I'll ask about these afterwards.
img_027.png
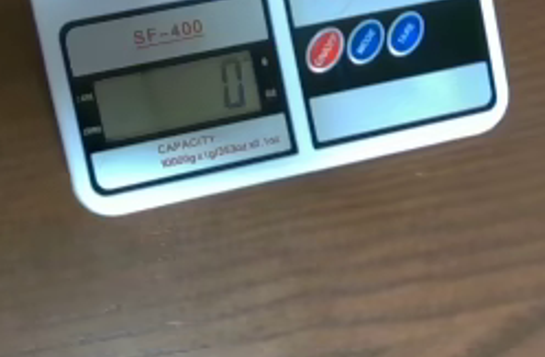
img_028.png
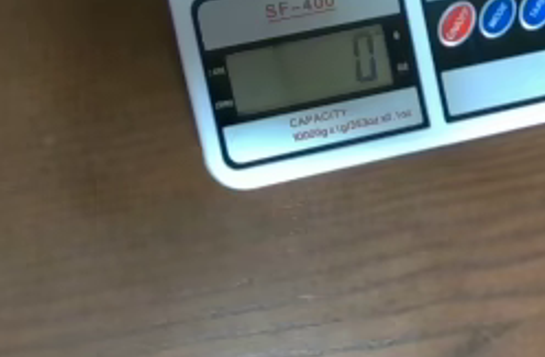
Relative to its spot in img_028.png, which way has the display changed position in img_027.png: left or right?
left
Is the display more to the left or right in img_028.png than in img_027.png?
right
